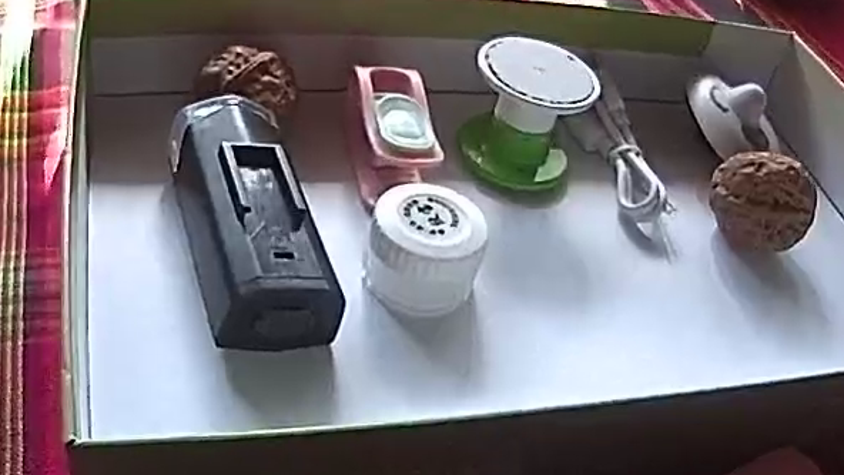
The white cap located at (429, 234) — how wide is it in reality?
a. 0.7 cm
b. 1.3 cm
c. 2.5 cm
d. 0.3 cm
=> c
